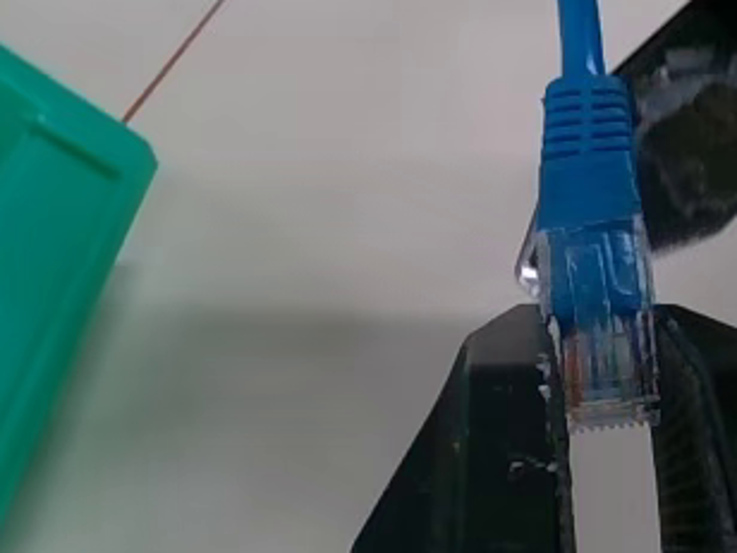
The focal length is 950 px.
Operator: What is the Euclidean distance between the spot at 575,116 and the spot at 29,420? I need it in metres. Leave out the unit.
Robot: 0.122
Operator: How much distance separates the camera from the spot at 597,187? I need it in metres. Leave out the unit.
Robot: 0.097
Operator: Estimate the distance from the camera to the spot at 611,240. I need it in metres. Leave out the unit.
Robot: 0.094
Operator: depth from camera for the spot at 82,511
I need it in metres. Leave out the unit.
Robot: 0.201
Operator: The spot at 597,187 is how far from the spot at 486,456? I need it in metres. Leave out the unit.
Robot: 0.039
